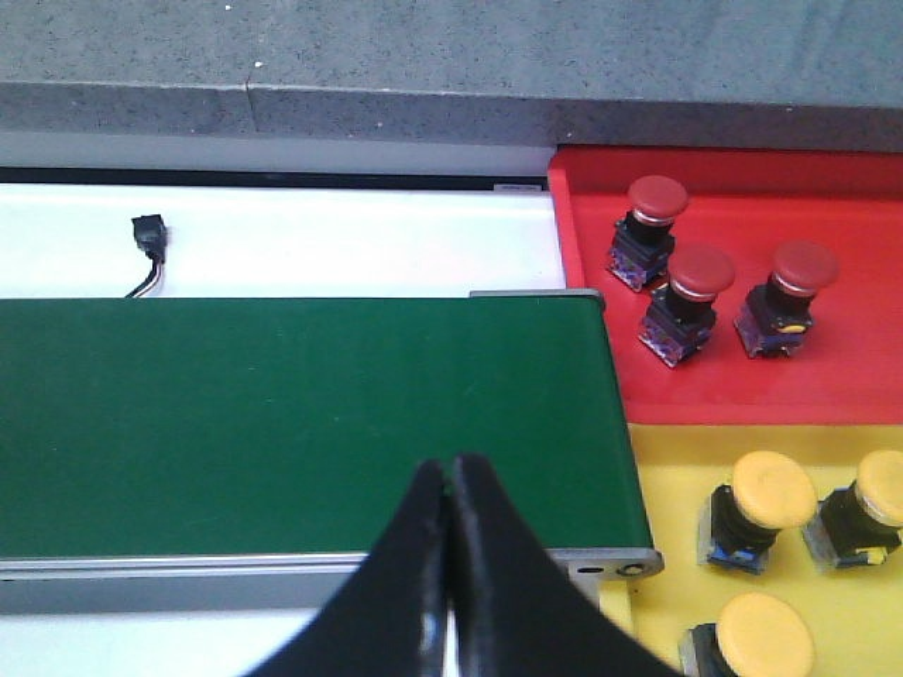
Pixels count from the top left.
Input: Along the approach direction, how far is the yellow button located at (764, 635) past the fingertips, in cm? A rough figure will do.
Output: Roughly 12 centimeters.
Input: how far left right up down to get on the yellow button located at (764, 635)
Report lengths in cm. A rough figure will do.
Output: Right: 12 centimeters, then down: 14 centimeters.
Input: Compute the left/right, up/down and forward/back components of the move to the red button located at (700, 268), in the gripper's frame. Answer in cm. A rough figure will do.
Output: Right: 14 centimeters, then down: 4 centimeters, then forward: 29 centimeters.
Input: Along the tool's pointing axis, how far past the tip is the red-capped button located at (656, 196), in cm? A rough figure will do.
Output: Roughly 35 centimeters.
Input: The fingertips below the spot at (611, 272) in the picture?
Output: Yes.
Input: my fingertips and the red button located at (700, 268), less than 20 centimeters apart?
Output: No.
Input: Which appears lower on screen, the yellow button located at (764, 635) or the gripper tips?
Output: The yellow button located at (764, 635).
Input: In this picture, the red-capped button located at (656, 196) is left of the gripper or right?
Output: Right.
